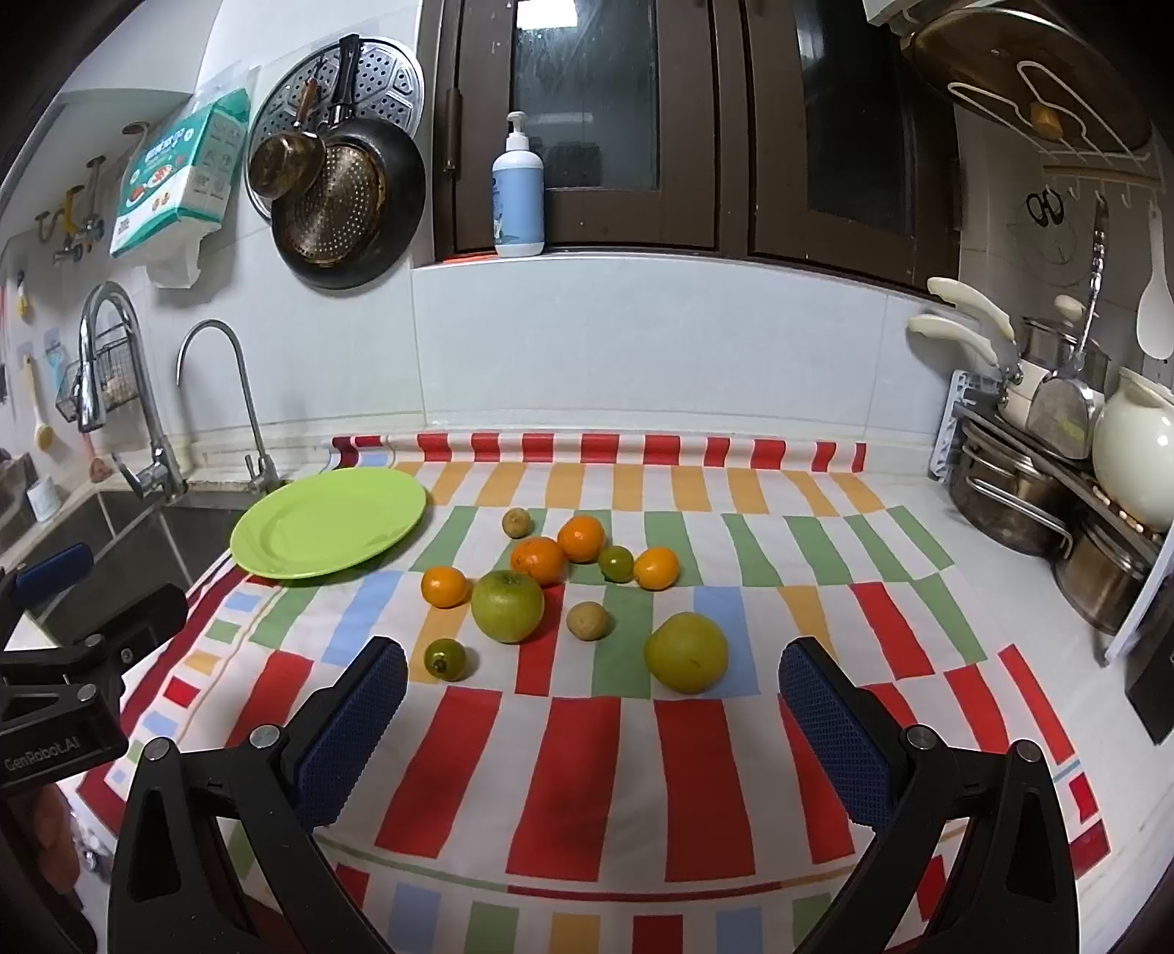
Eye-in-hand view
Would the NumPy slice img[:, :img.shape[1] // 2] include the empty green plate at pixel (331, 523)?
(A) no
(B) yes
(B) yes

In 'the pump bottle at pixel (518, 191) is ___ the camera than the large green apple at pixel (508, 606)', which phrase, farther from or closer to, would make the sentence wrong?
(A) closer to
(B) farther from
(A) closer to

